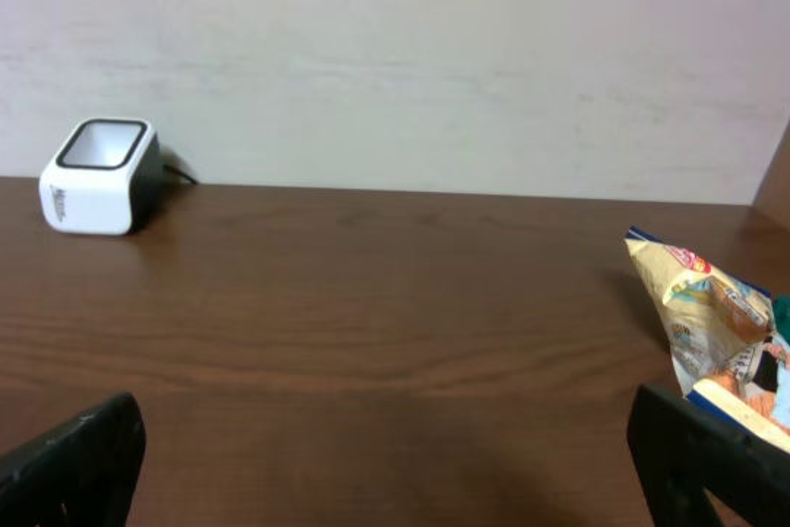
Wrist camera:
State the distance between the gripper fingertips and the snack packet at pixel column 716, row 312.
=> 322 millimetres.
